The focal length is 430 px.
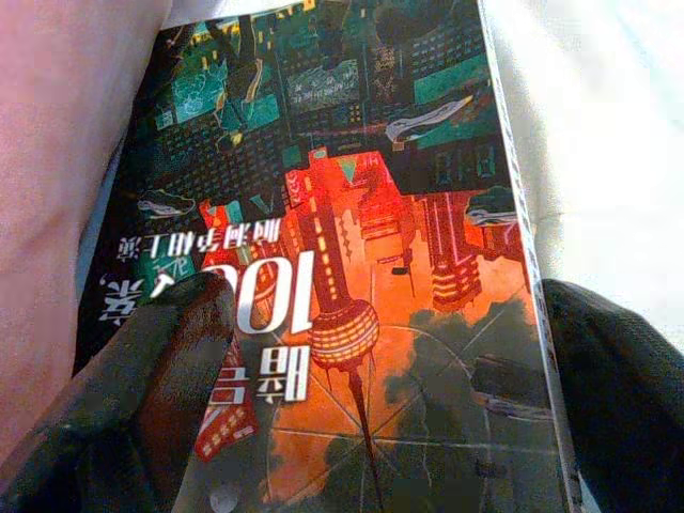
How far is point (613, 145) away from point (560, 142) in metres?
0.015

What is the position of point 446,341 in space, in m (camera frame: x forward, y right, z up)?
(0.096, 0.023, -0.019)

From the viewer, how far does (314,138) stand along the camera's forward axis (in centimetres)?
13.3

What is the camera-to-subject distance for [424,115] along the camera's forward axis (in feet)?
0.403

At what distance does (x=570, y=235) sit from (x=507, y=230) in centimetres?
3.5

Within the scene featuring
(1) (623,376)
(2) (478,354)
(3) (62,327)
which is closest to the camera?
(1) (623,376)

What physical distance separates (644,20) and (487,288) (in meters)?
0.133

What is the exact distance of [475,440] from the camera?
8.5 cm

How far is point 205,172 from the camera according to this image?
0.139m

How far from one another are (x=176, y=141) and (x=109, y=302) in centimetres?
5.8

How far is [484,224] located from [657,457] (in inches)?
2.22

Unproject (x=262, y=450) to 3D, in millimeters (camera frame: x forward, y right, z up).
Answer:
(98, -18, -44)

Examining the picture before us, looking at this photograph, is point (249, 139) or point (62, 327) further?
point (249, 139)

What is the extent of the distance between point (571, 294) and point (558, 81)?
98mm

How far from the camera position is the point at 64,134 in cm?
12.2

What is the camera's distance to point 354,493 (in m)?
0.088

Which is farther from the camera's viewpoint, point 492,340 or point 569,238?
point 569,238

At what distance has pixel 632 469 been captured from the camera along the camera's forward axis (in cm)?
6.6

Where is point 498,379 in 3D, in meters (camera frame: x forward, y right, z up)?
(0.088, 0.032, -0.026)

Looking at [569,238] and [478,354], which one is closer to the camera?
[478,354]

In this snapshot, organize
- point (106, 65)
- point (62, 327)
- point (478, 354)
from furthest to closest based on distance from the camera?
point (106, 65) > point (62, 327) > point (478, 354)

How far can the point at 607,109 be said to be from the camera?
0.141 metres

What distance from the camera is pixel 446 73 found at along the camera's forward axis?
0.128 metres
